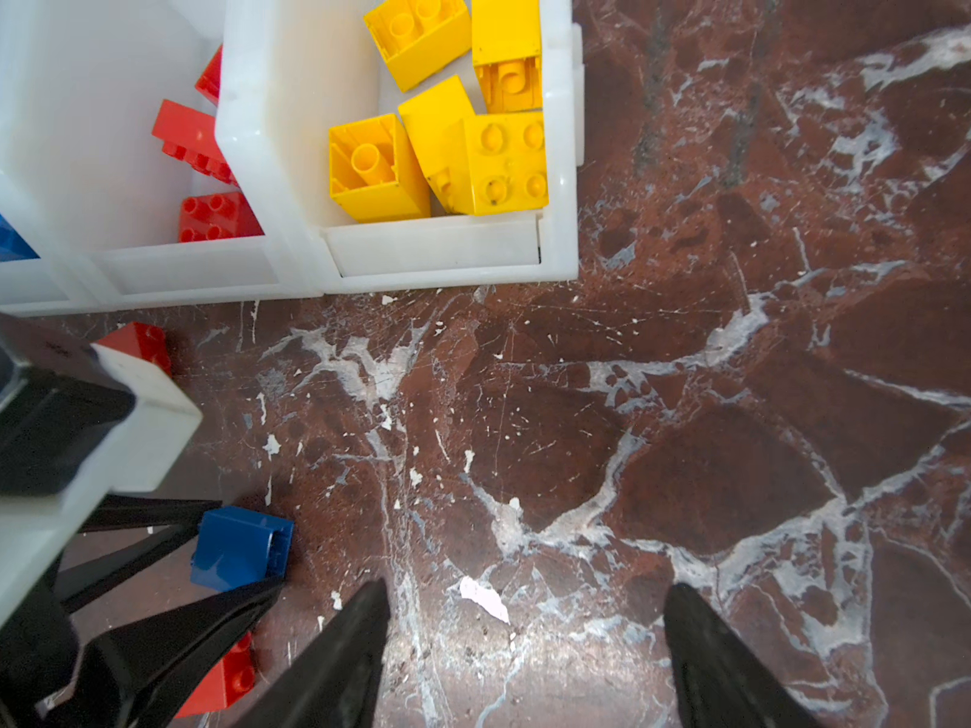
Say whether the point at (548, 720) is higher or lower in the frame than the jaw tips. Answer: lower
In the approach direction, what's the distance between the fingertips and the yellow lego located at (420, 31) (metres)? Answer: around 0.204m
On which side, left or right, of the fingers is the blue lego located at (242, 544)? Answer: left
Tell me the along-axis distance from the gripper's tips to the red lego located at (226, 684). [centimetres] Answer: around 4.7cm
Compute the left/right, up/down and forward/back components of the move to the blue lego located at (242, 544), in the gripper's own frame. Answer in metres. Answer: left 0.130m, down 0.071m, forward 0.078m
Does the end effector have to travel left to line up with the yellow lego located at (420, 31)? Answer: yes
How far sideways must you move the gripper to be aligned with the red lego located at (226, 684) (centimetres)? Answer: left 13.4cm
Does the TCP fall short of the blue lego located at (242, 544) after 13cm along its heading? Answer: no
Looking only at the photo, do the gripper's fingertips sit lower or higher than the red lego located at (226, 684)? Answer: higher
